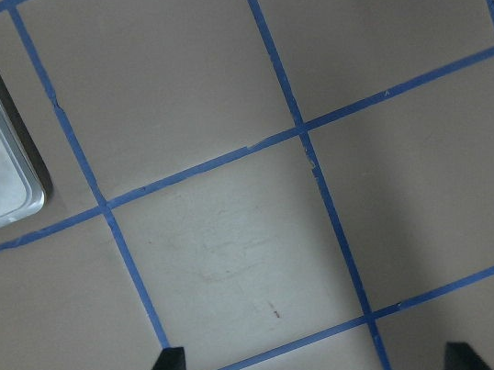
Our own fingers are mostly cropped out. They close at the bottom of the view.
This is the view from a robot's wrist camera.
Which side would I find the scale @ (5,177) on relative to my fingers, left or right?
Left
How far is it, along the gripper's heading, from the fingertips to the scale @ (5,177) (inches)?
11.3 inches
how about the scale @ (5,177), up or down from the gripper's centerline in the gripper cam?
Up
